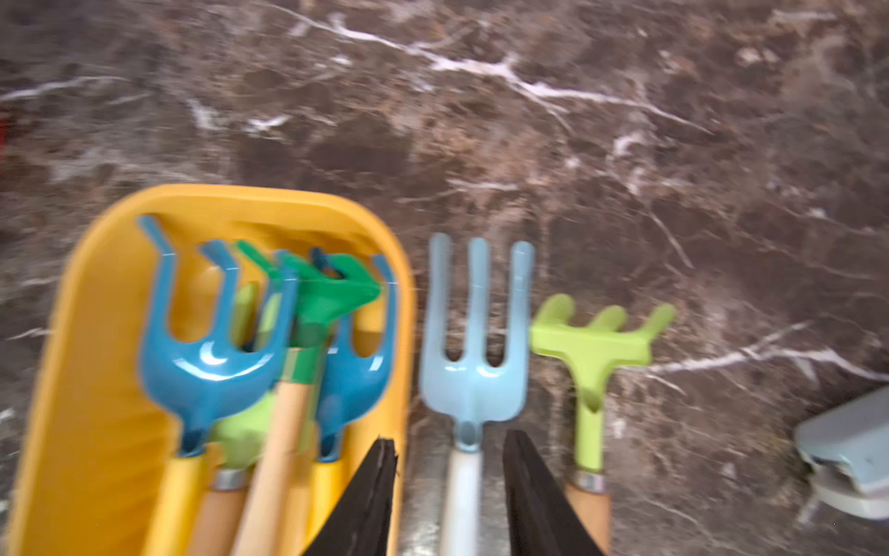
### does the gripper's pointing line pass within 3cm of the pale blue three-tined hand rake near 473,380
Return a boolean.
False

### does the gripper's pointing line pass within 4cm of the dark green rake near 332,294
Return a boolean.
False

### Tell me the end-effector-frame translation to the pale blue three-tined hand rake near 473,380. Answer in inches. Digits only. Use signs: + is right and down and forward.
[0.7, 1.9, 3.2]

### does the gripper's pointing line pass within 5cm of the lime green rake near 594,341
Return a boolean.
False

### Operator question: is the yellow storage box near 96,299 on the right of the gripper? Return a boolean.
False

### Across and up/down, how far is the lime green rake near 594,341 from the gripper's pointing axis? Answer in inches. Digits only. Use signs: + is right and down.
[3.7, 1.1]

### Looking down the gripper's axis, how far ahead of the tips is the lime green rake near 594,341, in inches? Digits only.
3.6

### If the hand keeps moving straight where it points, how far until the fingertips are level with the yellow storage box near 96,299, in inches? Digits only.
2.7

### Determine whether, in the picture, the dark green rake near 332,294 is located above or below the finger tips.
Above

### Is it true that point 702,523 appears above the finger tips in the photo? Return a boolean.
False

